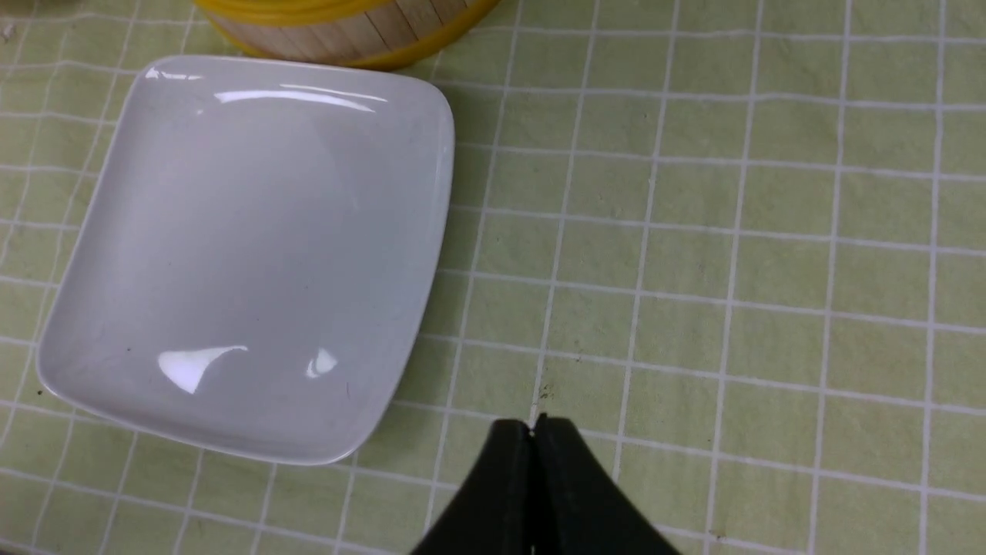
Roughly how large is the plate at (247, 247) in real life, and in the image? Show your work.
Physical span: about 23.6 cm
Edge pixels: (199, 446), (302, 64)
Apparent span = sqrt((302 - 199)^2 + (446 - 64)^2) = 396 px
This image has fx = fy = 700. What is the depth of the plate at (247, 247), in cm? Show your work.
Depth = focal length * physical span / apparent span = 700 * 23.6 / 396 = 41.7 cm
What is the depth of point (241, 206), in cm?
43.6
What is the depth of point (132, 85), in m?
0.45
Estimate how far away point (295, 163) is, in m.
0.43
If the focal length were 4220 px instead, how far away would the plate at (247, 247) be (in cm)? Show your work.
Depth = focal length * physical span / apparent span = 4220 * 23.6 / 396 = 251.5 cm
